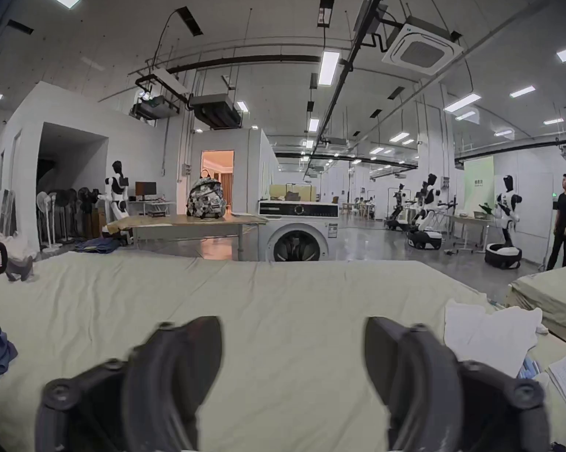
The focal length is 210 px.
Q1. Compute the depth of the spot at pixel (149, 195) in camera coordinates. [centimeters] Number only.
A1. 525

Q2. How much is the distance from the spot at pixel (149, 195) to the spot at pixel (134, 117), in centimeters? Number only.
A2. 240

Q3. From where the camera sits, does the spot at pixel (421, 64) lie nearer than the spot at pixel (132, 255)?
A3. No

